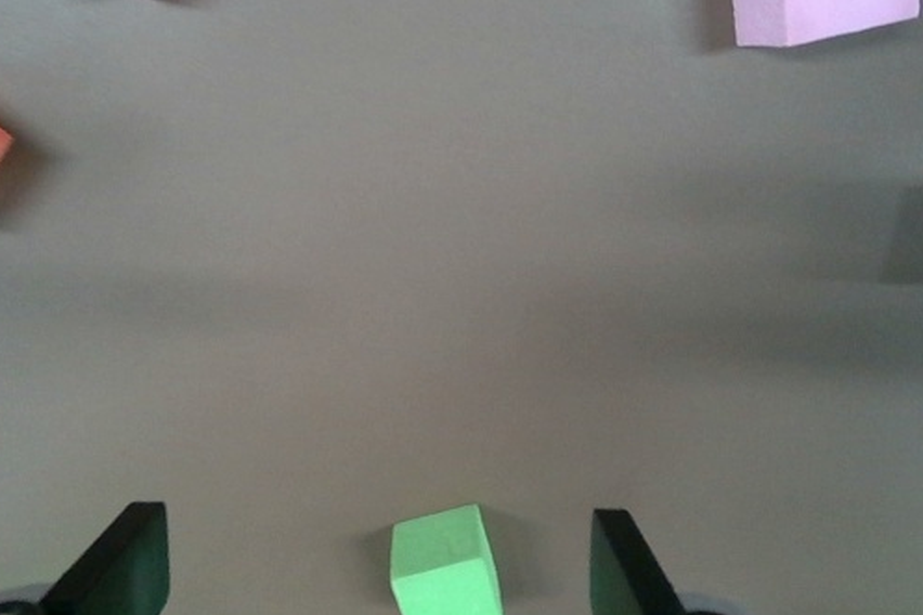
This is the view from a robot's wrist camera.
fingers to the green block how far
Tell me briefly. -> It's 0.303 metres.
